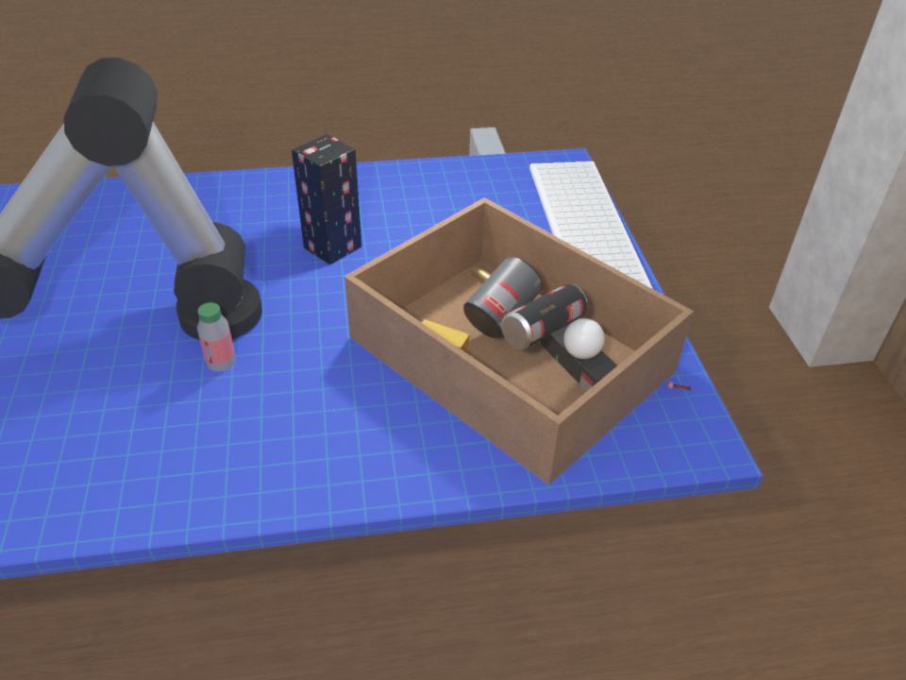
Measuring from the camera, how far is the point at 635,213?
3189 millimetres

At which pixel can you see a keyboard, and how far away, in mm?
(586, 214), 1507 mm

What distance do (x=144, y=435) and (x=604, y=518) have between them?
4.429 feet

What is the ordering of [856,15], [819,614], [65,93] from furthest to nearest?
1. [856,15]
2. [65,93]
3. [819,614]

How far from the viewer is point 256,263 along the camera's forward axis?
4.612 ft

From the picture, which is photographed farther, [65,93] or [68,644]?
[65,93]

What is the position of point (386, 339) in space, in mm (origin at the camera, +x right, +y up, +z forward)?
(-97, 1, 1195)

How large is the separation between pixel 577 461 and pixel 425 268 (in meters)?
0.407

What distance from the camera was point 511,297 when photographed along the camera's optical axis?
121.5 centimetres

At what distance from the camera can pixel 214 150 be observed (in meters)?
3.472

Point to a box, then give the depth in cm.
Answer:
(327, 197), 132.3 cm

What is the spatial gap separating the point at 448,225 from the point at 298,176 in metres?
0.260

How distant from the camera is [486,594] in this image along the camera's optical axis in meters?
1.976

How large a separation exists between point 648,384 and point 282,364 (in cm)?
53.7

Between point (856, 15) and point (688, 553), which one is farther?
point (856, 15)

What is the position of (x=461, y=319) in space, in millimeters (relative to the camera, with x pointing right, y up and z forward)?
(13, 32, 1306)

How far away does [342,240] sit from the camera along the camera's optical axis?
139.8 centimetres

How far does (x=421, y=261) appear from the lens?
1.296 m

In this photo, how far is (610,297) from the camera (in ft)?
4.078
